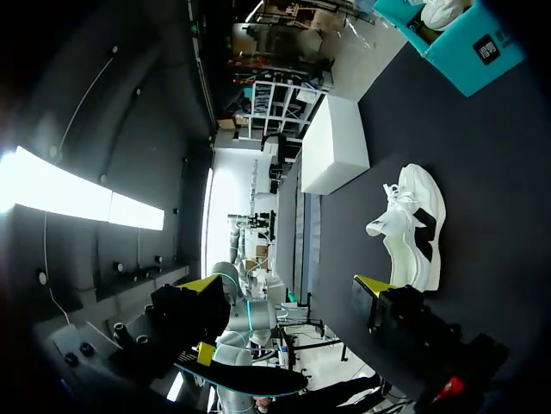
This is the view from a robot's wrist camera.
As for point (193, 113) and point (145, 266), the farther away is point (193, 113).
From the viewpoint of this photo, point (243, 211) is 4.6 meters away.
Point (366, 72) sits 1.6 meters from the camera.
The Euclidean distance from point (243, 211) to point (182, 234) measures 1.8 meters.
